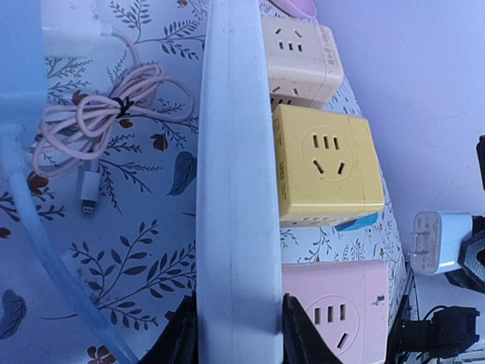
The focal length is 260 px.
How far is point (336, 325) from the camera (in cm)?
9.9
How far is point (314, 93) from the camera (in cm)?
16.0
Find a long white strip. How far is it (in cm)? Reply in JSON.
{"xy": [239, 299], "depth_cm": 7.8}
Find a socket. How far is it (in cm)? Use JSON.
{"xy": [305, 71], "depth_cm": 14.6}
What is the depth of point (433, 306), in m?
0.501
